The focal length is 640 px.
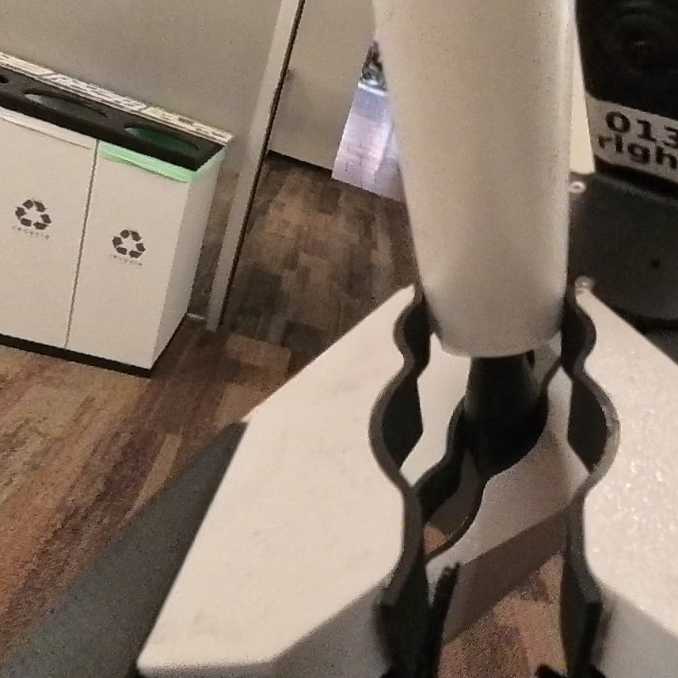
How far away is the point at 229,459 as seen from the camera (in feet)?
0.31

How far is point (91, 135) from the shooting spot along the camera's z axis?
2.05 meters

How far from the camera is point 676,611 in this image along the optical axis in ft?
0.20

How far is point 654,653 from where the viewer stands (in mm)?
58

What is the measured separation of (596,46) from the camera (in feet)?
0.48

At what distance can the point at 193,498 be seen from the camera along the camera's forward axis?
0.09 meters

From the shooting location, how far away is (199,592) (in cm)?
7.5

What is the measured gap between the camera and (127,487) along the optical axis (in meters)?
1.89

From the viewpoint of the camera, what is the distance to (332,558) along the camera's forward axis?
0.245 ft
